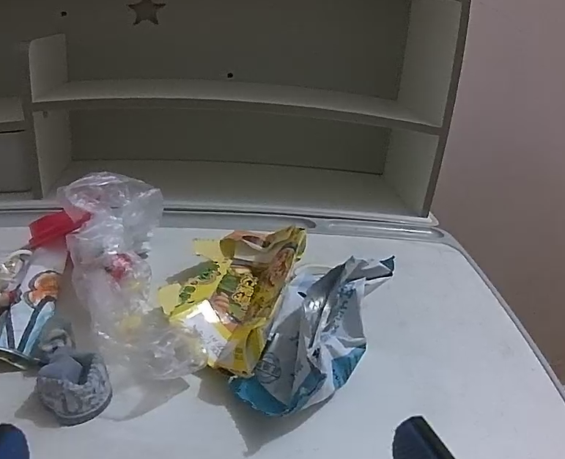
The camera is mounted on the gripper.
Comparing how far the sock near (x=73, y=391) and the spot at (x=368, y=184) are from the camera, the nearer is the sock near (x=73, y=391).
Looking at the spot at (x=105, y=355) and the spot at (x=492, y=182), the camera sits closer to the spot at (x=105, y=355).
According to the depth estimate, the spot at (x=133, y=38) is 21.7 inches from the camera.
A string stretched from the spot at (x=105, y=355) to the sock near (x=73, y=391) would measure 2.5 inches.
